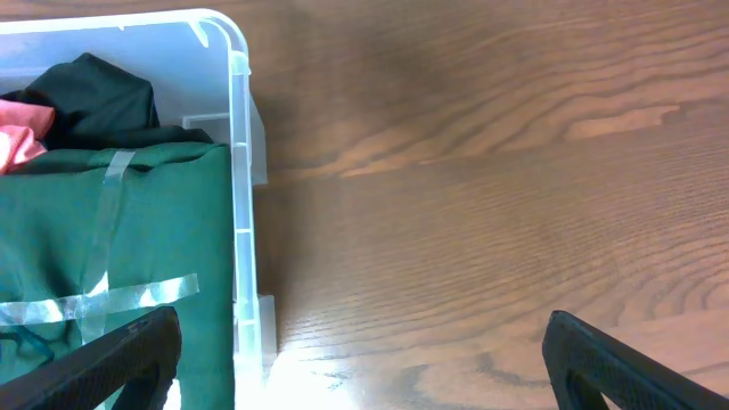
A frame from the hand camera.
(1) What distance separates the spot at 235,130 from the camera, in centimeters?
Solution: 22
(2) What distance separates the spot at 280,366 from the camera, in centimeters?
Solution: 33
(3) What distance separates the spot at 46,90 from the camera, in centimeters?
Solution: 25
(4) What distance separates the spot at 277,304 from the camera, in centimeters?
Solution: 33
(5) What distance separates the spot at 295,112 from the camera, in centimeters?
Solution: 36
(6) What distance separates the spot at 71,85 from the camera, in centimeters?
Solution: 25
